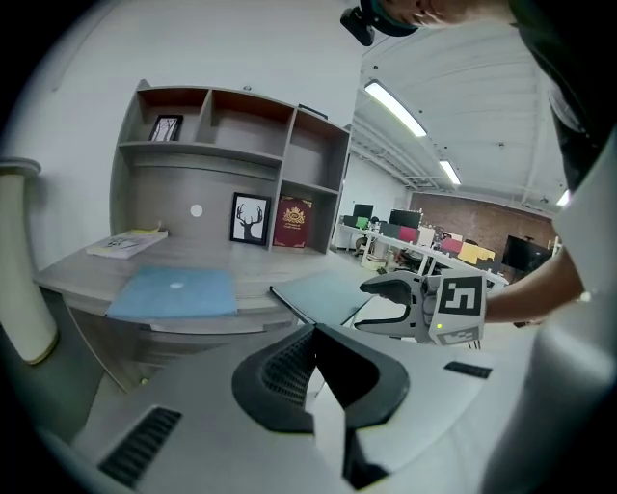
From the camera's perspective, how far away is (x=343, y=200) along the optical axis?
11.906 ft

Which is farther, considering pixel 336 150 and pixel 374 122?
pixel 374 122

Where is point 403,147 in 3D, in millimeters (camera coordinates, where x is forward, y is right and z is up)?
(2558, 2080, 2327)

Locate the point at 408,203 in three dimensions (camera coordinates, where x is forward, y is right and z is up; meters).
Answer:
(4.753, 3.648, 1.773)

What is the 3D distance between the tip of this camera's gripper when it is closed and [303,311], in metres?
0.141

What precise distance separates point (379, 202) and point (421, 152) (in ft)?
6.148

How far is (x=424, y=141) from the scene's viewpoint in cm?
198.7

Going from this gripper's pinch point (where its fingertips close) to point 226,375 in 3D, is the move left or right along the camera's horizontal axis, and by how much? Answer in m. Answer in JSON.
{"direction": "left", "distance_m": 0.044}

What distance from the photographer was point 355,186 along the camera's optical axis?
3.657m

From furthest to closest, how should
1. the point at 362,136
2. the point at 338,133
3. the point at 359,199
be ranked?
the point at 359,199, the point at 362,136, the point at 338,133

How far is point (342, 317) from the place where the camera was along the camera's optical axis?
0.237 meters

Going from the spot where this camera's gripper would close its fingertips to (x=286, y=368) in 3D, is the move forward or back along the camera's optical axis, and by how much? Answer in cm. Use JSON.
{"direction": "back", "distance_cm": 4.1}

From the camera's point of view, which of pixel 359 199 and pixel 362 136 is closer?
pixel 362 136

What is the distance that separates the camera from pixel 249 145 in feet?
1.614

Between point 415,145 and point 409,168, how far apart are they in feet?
3.458

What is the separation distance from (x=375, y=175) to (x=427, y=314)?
4.646m

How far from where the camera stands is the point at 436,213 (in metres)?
3.900

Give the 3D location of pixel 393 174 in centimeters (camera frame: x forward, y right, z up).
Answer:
(375.4, 248.5, 229.0)

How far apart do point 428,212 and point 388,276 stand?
565.1cm

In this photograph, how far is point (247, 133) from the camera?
1.548 feet

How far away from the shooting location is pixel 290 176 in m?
0.604

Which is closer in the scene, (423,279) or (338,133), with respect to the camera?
(423,279)

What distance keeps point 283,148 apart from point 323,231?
38.6cm

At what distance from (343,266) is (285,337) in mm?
470

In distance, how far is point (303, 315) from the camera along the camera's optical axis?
0.228 metres

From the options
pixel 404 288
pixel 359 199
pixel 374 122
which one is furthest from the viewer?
pixel 359 199

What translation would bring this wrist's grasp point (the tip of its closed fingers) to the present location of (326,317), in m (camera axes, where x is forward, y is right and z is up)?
(0.121, 0.017, -0.060)
